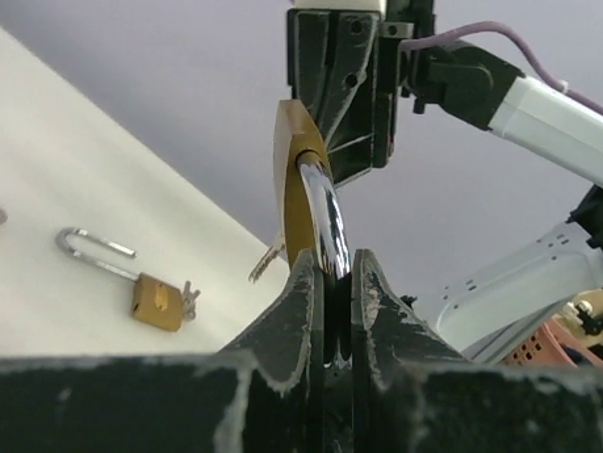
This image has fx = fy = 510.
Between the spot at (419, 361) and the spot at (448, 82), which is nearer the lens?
the spot at (419, 361)
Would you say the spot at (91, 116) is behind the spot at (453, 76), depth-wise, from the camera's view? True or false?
true
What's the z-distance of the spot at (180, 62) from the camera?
79.6 centimetres
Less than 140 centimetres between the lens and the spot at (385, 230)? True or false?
true
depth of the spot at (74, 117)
69.3 centimetres
